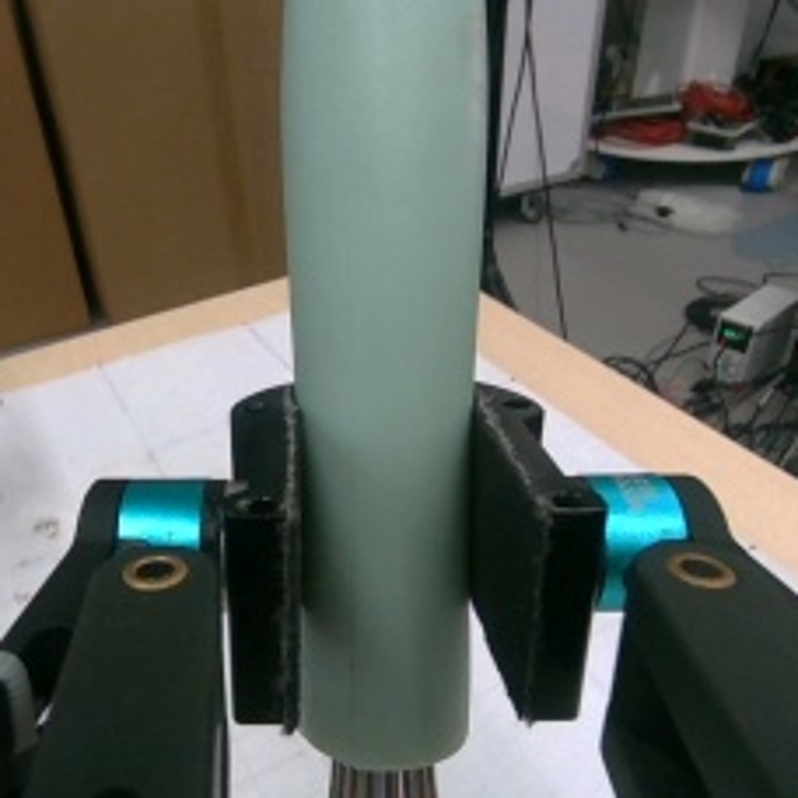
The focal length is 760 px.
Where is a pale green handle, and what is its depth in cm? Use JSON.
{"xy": [386, 57], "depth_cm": 8.0}
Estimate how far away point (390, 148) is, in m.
0.082
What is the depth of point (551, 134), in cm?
255.2
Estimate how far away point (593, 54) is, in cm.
247.7
